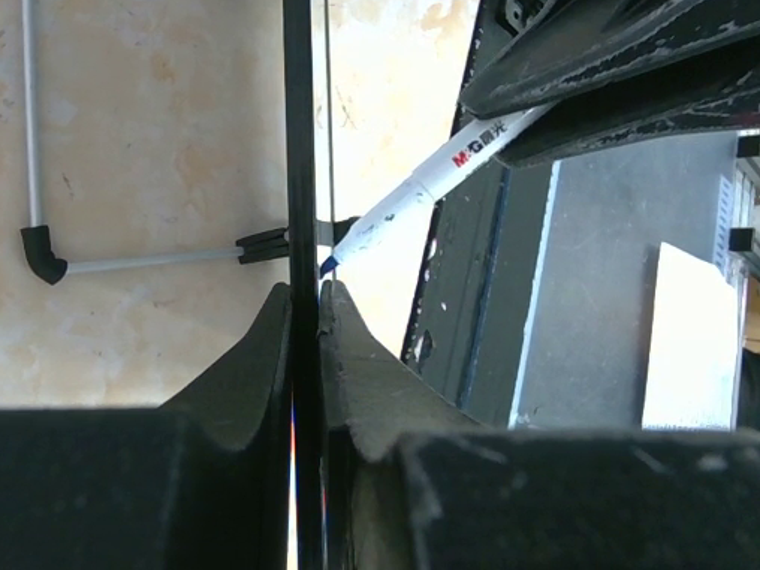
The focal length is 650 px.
Question: Give the distance from the end effector fingertips to the marker. I need it in meters. Just the number.
Answer: 0.059

